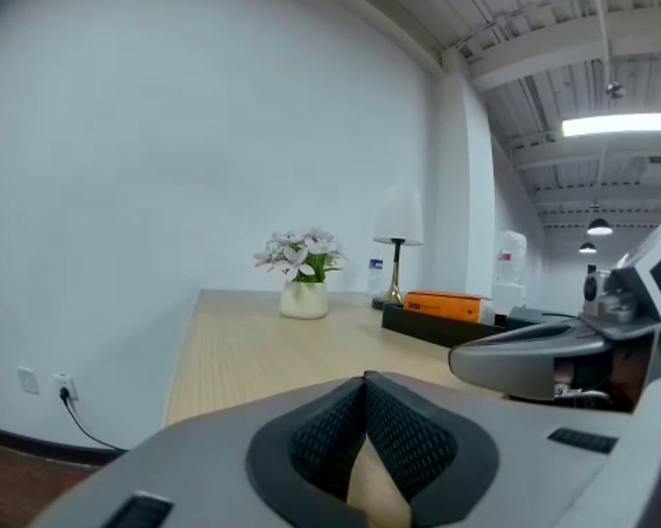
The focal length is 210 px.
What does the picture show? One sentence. A light wooden table by a white wall holds a pot of flowers, a lamp and an orange box in a black tray, with a gripper in the foreground.
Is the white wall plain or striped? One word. Plain
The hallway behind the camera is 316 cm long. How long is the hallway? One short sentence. The hallway is 316 cm long.
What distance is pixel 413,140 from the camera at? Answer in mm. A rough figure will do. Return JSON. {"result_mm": 1146}
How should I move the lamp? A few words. Hold its stem, keep it upright.
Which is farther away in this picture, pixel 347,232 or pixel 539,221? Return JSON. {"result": "pixel 539,221"}
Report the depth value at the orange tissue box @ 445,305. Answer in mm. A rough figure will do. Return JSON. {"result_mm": 316}
